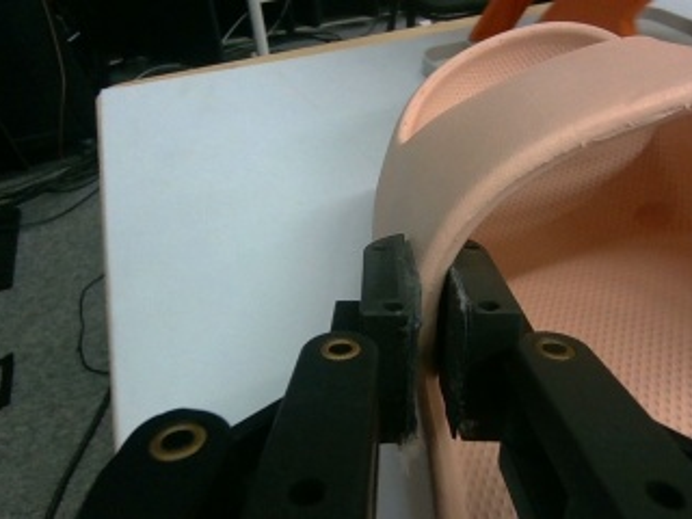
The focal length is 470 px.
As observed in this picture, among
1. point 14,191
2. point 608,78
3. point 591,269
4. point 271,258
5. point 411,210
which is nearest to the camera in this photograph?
point 608,78

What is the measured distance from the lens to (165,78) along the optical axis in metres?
0.359

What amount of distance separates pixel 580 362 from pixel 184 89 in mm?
347

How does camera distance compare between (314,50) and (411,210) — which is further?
(314,50)

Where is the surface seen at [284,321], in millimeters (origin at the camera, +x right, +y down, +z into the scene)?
(-25, 26, 197)

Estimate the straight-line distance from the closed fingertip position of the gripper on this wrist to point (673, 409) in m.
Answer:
0.086

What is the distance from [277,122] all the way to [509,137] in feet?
0.790

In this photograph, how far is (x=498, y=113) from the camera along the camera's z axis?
3.88 inches

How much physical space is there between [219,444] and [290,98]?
0.998 feet

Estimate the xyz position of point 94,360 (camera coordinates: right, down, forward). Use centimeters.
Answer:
(-47.7, 19.1, 91.9)

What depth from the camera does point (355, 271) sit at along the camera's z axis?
0.214 metres

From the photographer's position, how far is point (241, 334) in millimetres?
194

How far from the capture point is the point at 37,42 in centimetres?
108.7

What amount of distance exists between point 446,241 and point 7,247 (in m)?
1.306

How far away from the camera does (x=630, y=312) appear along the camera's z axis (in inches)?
6.18

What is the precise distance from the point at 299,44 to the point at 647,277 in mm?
1993

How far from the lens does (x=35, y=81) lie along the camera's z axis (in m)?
1.125

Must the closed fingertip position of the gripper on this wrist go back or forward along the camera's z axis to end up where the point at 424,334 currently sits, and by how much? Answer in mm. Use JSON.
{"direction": "back", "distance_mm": 23}

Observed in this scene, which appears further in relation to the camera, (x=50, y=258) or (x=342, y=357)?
(x=50, y=258)

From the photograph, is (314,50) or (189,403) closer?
(189,403)

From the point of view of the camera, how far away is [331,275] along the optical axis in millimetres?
213

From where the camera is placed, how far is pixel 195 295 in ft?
0.689

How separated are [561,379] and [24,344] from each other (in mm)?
1116

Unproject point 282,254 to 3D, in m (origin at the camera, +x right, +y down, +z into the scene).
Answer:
(-0.030, -0.003, 0.225)

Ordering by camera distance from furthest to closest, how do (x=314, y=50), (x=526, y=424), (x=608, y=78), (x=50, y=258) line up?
(x=50, y=258) > (x=314, y=50) > (x=608, y=78) > (x=526, y=424)

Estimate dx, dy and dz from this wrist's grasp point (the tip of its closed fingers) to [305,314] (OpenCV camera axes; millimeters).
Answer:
(-33, 15, 86)

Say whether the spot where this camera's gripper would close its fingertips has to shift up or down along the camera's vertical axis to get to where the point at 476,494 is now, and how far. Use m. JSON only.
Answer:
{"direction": "down", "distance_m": 0.049}
